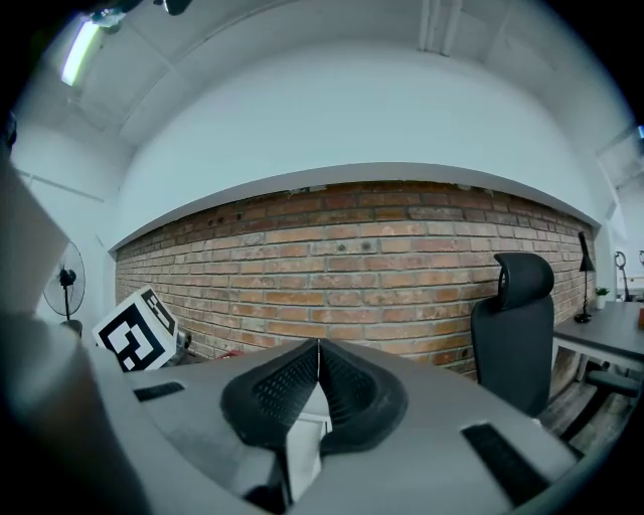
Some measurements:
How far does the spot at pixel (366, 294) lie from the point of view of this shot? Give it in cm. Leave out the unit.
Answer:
47.3
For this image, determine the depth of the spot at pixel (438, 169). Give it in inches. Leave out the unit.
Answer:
14.1
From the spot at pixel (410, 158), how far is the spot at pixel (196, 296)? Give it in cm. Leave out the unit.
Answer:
101.2
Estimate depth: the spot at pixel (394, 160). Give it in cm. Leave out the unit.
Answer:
35.9
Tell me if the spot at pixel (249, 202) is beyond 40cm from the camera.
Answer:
Yes
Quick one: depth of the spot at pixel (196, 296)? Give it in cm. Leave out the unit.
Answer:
60.5
